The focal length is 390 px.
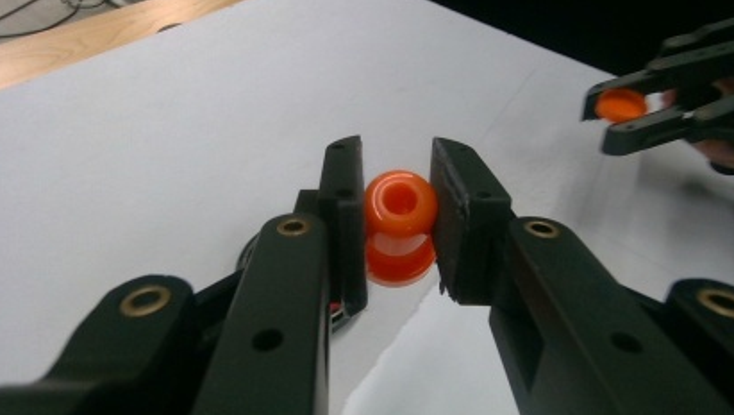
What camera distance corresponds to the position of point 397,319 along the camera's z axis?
207mm

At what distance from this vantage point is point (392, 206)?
10.1cm

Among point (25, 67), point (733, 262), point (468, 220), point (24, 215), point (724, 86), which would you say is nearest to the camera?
point (468, 220)

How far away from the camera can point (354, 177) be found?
84mm

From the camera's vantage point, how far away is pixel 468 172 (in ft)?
0.28

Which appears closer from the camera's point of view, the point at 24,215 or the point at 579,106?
the point at 24,215

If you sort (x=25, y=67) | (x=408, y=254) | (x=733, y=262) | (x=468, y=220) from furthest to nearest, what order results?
(x=25, y=67) > (x=733, y=262) > (x=408, y=254) > (x=468, y=220)

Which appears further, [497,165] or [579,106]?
[579,106]

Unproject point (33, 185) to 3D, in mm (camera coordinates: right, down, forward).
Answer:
(-196, -13, 228)

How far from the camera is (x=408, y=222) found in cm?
9.6

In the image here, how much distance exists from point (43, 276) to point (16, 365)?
0.04 metres

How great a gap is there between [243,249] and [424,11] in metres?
0.39

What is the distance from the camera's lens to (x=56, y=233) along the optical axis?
210 millimetres

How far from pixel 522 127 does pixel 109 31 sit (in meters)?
0.40

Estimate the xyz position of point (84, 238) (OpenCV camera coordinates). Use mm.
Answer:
(-154, 17, 211)

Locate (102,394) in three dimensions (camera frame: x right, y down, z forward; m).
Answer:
(-0.028, 0.019, 0.040)

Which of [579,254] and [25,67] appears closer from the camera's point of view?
[579,254]

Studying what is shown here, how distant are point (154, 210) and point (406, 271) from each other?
0.614ft

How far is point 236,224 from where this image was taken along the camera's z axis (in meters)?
0.23

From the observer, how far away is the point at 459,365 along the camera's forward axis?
0.20 metres

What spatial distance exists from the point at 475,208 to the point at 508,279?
0.01 meters

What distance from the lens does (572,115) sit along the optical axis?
1.186 feet

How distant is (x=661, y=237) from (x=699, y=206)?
6.2 cm
